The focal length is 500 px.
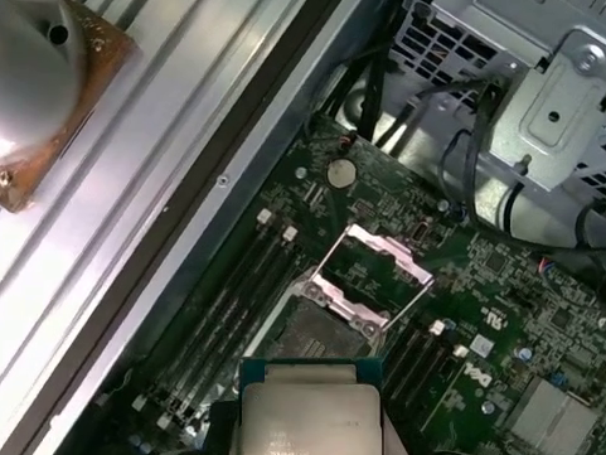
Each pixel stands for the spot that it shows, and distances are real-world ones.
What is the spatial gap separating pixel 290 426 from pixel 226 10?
1.067 ft

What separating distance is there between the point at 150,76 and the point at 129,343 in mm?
244

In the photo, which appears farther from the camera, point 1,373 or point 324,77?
point 1,373

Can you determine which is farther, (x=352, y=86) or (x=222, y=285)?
(x=352, y=86)

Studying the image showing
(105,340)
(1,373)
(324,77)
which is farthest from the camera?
(1,373)

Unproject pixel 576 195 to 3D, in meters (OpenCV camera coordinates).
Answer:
(0.199, -0.023, 0.369)

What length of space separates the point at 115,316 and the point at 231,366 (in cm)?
16.0

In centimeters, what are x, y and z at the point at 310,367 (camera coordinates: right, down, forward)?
(0.2, 4.4, 15.9)

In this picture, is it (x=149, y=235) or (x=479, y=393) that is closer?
(x=149, y=235)

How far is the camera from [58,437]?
191mm

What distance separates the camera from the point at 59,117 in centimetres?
34.8

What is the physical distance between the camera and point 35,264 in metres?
0.363

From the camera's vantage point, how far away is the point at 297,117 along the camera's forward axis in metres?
0.321

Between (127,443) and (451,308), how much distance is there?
0.239m

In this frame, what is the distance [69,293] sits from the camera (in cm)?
36.3

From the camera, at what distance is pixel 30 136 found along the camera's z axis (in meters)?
0.338

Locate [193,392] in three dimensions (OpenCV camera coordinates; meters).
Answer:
(-0.074, 0.112, 0.336)

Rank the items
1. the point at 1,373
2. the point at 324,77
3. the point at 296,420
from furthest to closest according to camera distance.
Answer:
the point at 1,373 → the point at 324,77 → the point at 296,420

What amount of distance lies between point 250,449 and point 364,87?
0.936 ft

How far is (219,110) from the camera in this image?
0.374m

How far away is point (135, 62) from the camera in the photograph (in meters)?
0.374

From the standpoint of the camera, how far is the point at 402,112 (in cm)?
36.9

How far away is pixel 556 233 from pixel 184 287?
0.265 meters
